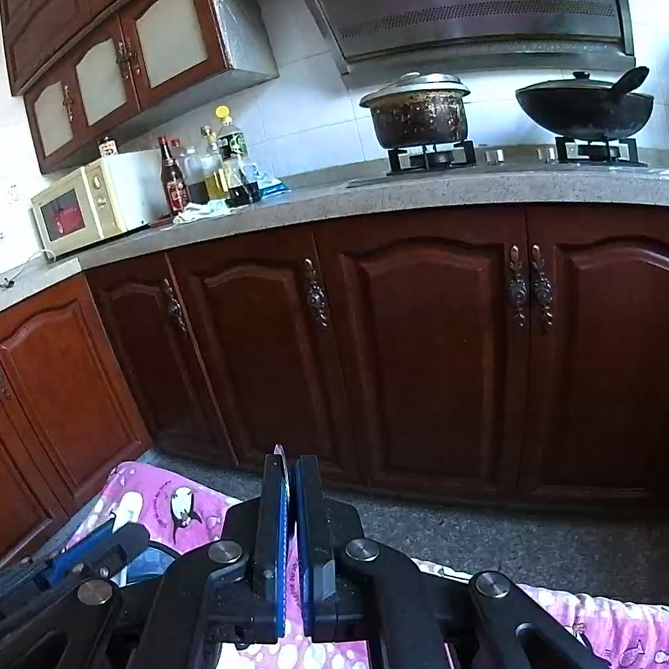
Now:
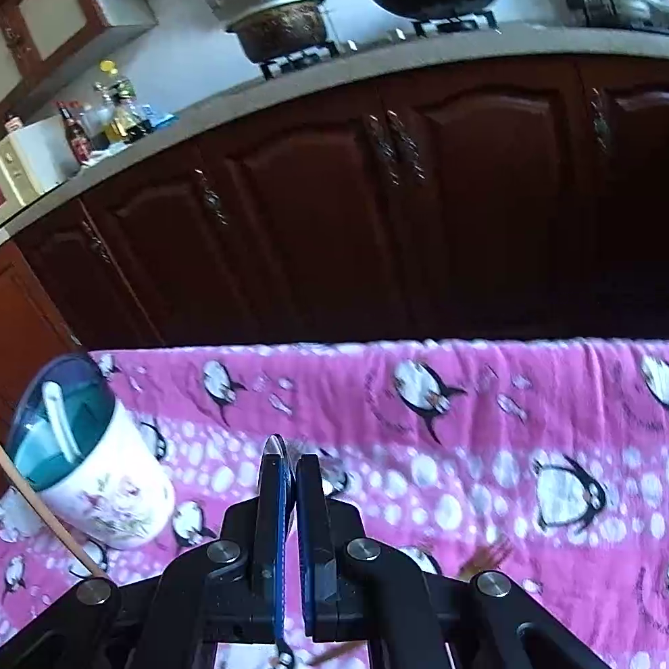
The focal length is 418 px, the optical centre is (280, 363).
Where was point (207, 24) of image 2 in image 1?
[331, 89]
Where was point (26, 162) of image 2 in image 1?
[114, 193]
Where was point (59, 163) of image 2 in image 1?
[149, 203]
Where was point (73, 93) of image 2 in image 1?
[177, 130]
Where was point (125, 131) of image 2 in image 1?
[228, 189]
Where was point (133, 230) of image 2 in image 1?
[219, 304]
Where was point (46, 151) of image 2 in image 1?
[137, 186]
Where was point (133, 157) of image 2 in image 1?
[238, 227]
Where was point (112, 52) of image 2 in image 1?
[226, 96]
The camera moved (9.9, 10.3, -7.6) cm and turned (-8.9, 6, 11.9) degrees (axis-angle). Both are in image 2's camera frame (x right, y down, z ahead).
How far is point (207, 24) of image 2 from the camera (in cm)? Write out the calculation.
In image 1: (331, 89)
Lens distortion: too large to triangulate
Estimated depth ≈ 101.6 cm
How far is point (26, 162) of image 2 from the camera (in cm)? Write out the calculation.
In image 1: (114, 193)
Lens distortion: too large to triangulate
Estimated depth ≈ 114.9 cm
